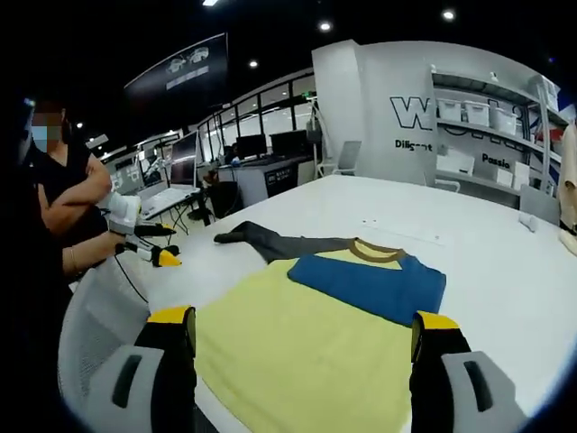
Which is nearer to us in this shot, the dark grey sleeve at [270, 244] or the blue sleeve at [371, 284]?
The blue sleeve
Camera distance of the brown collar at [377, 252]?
40.4 centimeters
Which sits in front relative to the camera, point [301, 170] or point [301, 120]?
Point [301, 170]
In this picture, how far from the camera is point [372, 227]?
51.5 centimeters
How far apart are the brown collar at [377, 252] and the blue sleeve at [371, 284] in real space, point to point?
11.1 centimeters
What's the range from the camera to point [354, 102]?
203.7 centimeters
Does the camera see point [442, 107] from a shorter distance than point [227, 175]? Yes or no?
Yes
